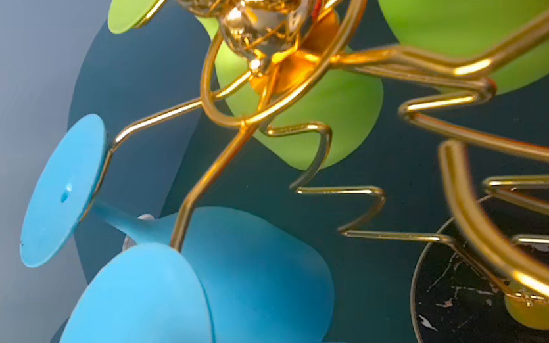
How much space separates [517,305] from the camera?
1.151 feet

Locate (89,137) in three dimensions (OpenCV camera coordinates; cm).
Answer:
(-8.8, -1.6, 19.7)

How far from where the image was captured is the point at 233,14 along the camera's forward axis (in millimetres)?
147

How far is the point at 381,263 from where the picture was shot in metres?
0.439

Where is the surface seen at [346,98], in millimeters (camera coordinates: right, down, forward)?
(38, -41, 302)

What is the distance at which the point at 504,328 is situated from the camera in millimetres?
348

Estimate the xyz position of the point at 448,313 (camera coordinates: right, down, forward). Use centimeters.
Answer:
(11.7, 9.8, 37.1)

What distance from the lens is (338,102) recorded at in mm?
300

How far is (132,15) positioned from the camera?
23.7 centimetres

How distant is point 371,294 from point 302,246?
164mm

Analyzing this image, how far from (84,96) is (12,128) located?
12.2cm

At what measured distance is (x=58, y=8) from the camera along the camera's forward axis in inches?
24.55

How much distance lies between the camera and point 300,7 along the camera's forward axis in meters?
0.154

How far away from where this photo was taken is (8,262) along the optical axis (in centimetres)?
59.2
